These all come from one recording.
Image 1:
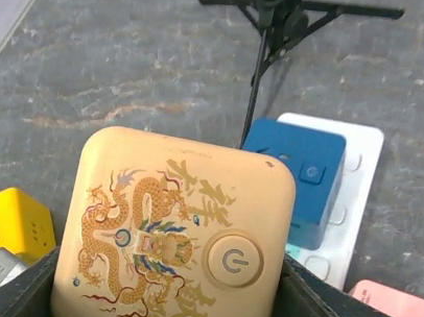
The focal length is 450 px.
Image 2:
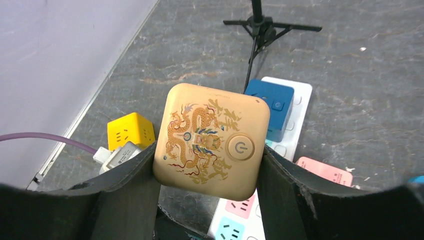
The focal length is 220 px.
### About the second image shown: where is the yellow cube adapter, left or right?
left

